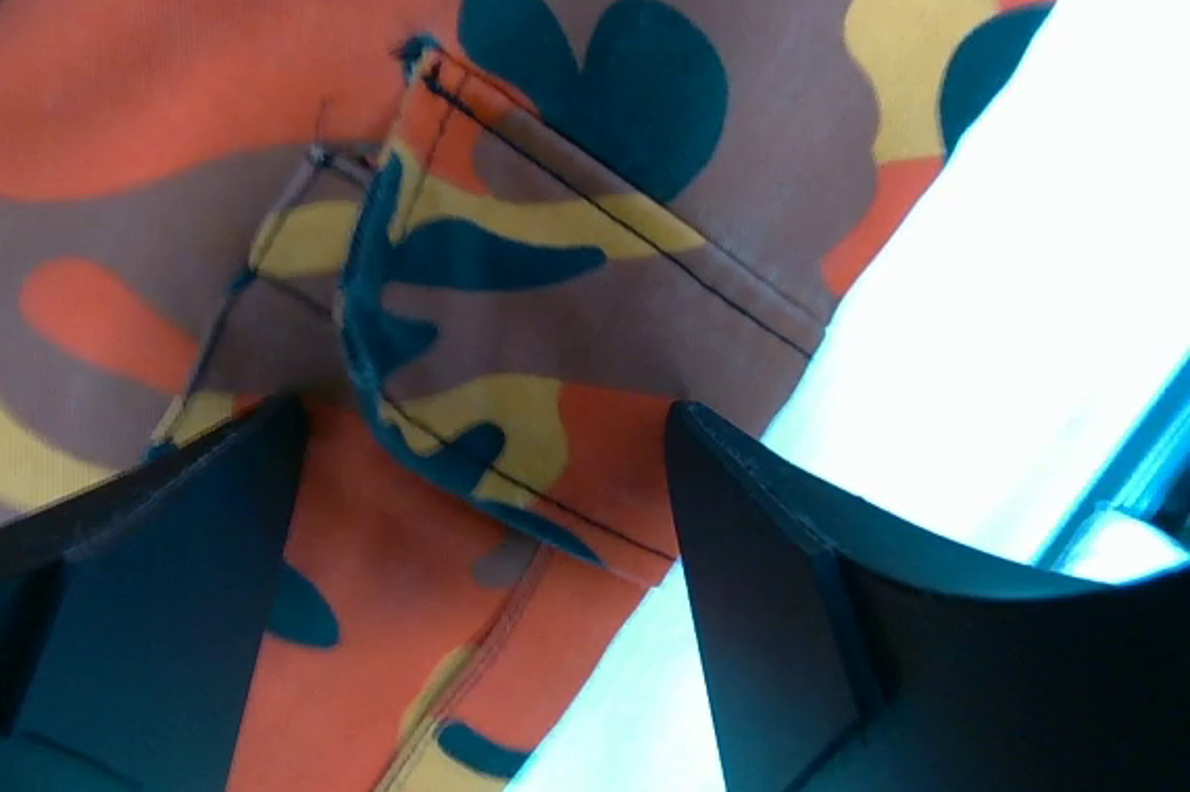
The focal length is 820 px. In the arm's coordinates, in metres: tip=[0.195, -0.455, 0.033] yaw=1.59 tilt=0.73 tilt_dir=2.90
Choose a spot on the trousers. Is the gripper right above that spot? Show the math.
Trousers: pixel (169, 61)
Spot straight below the gripper: (485, 416)
Error right in the image ≈ -0.050 m
Error up in the image ≈ 0.061 m
Image right, in the arm's axes = (cos(yaw), sin(yaw)) = (cos(1.59), sin(1.59)) = (-0.019, 1.000)
Image up, in the arm's axes = (-sin(yaw), cos(yaw)) = (-1.000, -0.019)
Move = error right * image right + error up * image up = -0.050 * (-0.019, 1.000) + 0.061 * (-1.000, -0.019) = (-0.060, -0.051) m
Goal = tip + move = (0.195, -0.455) + (-0.060, -0.051) = (0.135, -0.506) m
Distance to move = sqrt((-0.060)^2 + (-0.051)^2) = 0.079 m
Lined up (within 0.02 m)? 0.079 >= 0.02, so no
